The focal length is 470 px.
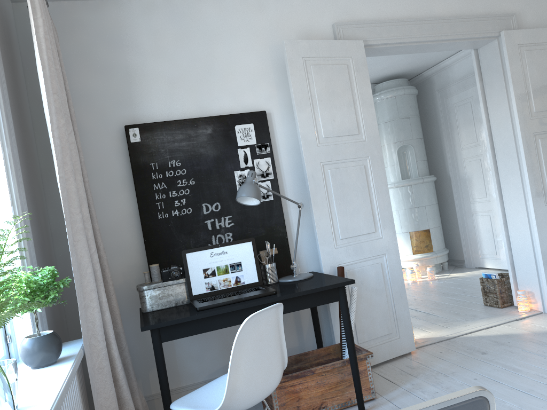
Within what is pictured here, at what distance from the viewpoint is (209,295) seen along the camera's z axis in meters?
2.79

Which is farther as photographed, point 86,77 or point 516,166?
point 516,166

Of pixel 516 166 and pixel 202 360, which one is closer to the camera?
pixel 202 360

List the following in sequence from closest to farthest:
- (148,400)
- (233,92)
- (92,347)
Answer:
(92,347), (148,400), (233,92)

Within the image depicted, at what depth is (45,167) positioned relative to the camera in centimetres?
293

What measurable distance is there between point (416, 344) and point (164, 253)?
6.74 ft

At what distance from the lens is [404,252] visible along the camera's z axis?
655 cm

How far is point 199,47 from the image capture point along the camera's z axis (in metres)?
3.23

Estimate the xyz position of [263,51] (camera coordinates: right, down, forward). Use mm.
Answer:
(-74, -1150, 3357)

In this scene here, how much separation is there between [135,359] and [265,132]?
172 cm

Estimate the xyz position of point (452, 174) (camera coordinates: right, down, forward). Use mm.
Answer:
(2468, -544, 6541)

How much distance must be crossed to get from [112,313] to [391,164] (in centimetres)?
483

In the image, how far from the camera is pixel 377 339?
3373 mm

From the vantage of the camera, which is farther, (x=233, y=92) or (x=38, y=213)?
(x=233, y=92)

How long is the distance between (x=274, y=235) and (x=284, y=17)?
157 centimetres

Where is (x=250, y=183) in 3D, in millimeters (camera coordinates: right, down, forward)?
(-135, -173, 2757)

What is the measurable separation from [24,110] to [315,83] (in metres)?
1.85

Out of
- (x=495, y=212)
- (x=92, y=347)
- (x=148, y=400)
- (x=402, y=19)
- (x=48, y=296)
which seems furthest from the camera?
(x=495, y=212)

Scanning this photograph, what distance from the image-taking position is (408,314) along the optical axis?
3.50 m

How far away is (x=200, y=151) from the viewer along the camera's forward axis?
124 inches

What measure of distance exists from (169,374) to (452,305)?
9.64ft

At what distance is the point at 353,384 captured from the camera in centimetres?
278

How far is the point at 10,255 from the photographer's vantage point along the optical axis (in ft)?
6.73
